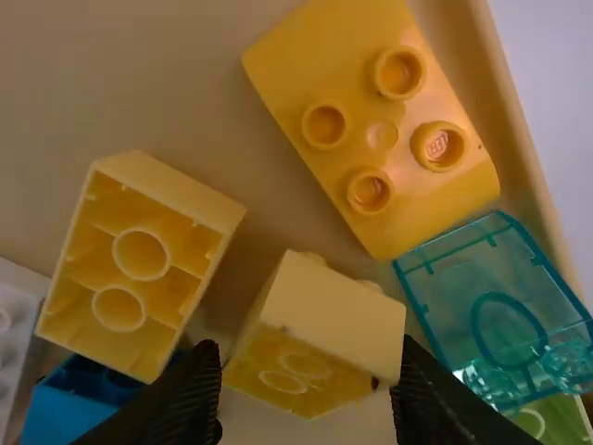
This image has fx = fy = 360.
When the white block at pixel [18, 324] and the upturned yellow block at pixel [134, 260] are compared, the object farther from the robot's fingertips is the white block.
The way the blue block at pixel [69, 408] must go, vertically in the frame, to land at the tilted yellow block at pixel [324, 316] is up.
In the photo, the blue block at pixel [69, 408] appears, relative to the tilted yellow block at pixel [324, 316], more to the left.
